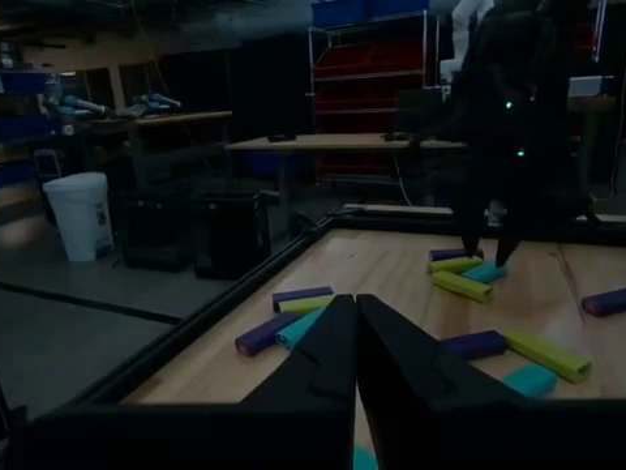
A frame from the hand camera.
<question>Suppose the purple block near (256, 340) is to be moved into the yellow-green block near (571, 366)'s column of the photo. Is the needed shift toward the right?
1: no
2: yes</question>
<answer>2</answer>
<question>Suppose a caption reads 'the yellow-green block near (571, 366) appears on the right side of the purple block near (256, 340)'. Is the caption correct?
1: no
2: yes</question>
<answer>2</answer>
